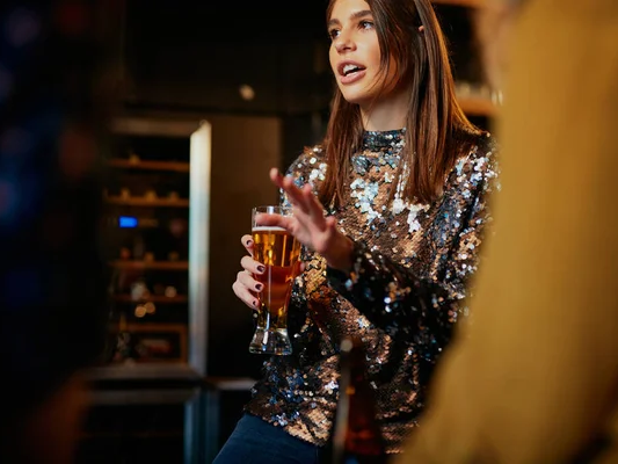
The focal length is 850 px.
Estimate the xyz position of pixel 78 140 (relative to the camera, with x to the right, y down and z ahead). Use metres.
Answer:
(-0.21, -0.08, 0.79)

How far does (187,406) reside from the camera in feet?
19.7

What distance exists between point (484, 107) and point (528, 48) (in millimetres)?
4141

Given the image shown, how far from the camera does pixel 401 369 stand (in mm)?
1830

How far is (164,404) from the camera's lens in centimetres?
606

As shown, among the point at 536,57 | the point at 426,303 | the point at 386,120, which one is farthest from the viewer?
the point at 386,120

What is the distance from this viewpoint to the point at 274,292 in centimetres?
183

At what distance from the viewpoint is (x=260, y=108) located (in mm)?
6186

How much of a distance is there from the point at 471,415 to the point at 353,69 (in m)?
1.36

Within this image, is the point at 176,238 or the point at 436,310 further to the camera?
the point at 176,238

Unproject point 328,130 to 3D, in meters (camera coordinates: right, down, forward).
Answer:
(0.05, -0.26, 2.19)

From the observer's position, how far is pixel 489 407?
77 centimetres

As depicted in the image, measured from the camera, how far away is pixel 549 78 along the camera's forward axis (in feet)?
2.49

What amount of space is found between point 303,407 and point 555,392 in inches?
45.8

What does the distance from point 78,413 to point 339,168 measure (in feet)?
4.44

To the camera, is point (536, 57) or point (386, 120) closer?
point (536, 57)

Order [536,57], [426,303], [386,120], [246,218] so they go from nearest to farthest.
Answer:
1. [536,57]
2. [426,303]
3. [386,120]
4. [246,218]

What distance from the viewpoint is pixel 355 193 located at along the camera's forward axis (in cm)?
204

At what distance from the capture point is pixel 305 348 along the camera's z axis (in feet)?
6.31

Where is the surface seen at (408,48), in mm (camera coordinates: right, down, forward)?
(242, -446, 2047)

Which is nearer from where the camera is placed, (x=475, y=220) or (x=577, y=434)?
(x=577, y=434)

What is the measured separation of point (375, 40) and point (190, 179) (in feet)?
14.4

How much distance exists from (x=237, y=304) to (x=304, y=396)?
4.28 m
